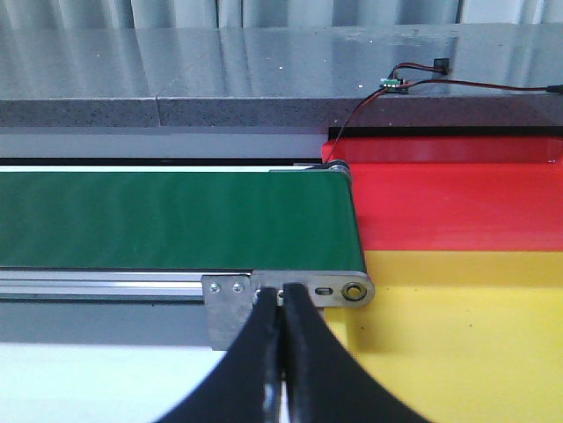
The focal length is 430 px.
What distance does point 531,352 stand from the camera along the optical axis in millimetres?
299

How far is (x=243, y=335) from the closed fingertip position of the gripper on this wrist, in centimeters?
3.1

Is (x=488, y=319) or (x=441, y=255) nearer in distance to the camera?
(x=488, y=319)

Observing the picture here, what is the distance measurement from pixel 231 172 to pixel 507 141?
0.35 m

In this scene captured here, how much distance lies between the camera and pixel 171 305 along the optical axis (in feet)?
1.22

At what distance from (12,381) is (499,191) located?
49.4 centimetres

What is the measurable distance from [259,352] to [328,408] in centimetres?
2.1

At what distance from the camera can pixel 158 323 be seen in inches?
13.92

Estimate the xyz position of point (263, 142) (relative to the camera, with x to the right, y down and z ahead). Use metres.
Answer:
(-0.029, -0.081, 0.580)

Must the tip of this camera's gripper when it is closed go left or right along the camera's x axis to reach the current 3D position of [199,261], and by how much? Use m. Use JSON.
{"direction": "left", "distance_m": 0.061}

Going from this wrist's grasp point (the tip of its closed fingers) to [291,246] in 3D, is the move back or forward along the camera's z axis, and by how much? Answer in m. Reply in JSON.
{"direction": "forward", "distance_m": 0.194}

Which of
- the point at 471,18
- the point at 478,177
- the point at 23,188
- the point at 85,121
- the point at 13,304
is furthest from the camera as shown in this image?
the point at 471,18

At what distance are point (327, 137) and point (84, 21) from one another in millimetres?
934

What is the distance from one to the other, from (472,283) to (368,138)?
249mm

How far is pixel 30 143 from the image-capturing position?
632 millimetres

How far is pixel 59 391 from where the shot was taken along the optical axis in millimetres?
299

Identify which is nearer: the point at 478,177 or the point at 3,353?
the point at 3,353

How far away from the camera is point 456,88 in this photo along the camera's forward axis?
20.56 inches

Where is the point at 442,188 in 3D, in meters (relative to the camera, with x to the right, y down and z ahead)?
(0.185, -0.017, 0.505)

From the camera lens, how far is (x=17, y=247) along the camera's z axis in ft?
1.07

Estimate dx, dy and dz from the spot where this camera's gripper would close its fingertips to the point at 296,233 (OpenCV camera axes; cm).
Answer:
(0.8, -0.8, 20.7)

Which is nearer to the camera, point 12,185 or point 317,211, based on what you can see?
point 317,211

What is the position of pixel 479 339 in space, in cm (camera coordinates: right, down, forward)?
(14.0, 9.8, 31.1)

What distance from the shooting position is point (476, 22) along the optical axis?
1.01m

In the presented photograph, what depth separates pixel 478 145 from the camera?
1.762ft

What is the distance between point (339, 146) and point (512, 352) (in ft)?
1.05

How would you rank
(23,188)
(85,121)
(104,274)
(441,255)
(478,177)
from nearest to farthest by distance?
(104,274) → (441,255) → (23,188) → (478,177) → (85,121)
